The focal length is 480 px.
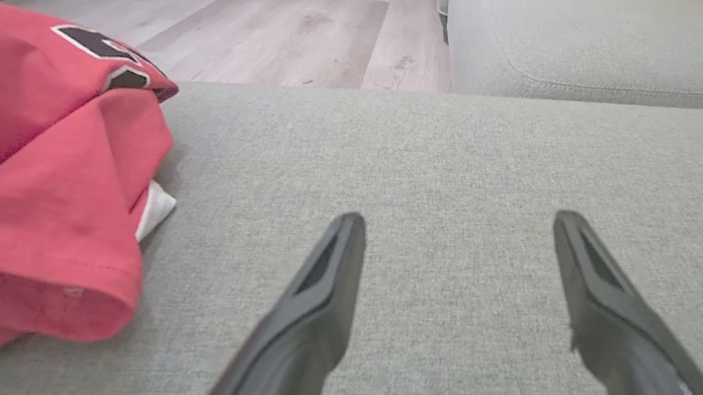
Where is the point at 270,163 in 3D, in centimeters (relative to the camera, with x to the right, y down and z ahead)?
(-4.6, -2.0, 30.4)

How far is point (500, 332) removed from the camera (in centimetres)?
18.7

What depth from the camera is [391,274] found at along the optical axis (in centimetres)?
21.8

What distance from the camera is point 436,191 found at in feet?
0.88

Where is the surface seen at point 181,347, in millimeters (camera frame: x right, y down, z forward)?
(-62, 56, 197)

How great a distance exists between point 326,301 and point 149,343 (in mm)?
141

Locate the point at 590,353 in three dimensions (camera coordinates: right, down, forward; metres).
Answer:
(0.041, 0.028, 0.078)

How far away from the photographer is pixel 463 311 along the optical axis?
197 millimetres

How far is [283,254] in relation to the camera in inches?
9.21

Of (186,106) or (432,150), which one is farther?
(186,106)

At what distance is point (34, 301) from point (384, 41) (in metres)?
1.70

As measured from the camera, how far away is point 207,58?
158.5 cm

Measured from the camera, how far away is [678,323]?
180mm

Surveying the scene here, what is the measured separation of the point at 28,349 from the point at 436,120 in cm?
26.1

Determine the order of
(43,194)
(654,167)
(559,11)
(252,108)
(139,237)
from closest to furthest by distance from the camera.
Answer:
(43,194) → (139,237) → (654,167) → (252,108) → (559,11)

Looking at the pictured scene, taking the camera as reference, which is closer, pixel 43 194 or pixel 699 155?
pixel 43 194

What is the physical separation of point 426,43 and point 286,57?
1.680 feet

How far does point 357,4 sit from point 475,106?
6.643 feet

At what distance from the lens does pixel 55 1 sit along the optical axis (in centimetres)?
212.0

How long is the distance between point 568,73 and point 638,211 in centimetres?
36.7

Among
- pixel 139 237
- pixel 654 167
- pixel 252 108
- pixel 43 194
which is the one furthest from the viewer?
pixel 252 108

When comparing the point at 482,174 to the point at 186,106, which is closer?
the point at 482,174

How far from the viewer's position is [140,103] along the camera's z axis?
280 mm
